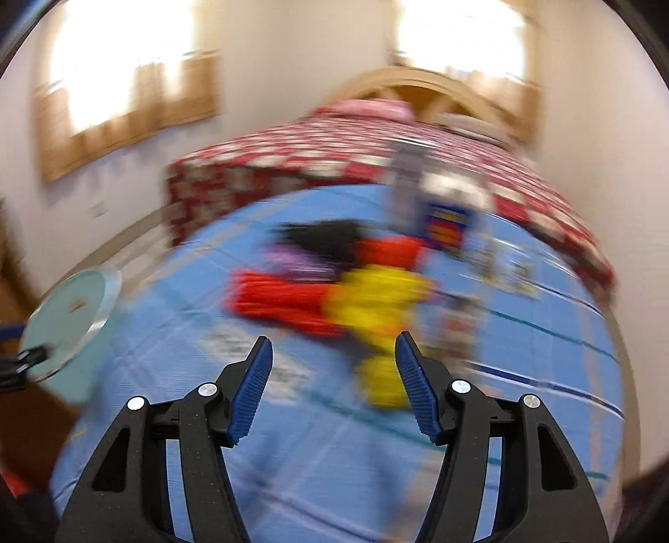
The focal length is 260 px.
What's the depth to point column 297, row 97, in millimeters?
Around 2381 mm.

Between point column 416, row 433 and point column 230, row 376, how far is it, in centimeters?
Around 14.1 cm.

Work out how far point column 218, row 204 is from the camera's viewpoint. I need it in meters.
Around 0.879 m.

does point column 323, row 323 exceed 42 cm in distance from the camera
No.

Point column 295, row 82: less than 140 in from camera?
Yes.

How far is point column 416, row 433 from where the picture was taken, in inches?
Around 5.9 in.

